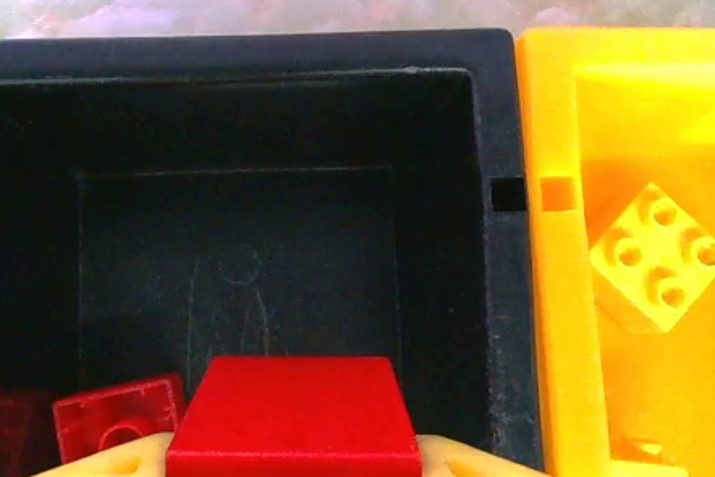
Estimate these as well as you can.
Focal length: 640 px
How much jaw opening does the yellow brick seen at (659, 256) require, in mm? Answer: 31 millimeters
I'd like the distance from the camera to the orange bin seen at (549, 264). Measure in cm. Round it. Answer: 12 centimeters
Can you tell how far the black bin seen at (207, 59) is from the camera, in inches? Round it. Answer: 5 inches
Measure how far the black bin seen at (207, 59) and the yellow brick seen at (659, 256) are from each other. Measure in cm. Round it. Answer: 14 centimeters
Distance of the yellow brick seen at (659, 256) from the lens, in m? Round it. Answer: 0.18 meters
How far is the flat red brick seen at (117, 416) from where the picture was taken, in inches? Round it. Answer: 7 inches
